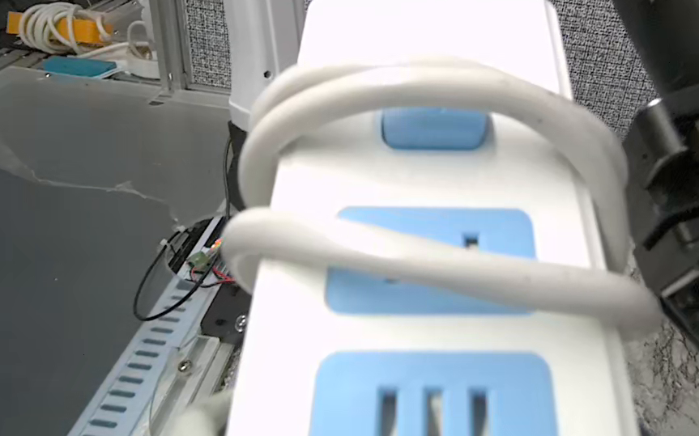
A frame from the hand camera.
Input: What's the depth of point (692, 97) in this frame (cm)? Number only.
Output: 11.1
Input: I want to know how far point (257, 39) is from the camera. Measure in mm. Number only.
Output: 410
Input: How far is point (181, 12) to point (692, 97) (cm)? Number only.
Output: 80.5
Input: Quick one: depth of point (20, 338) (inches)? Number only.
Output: 19.7
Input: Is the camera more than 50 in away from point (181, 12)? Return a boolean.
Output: False
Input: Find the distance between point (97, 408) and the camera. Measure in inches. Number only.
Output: 17.7
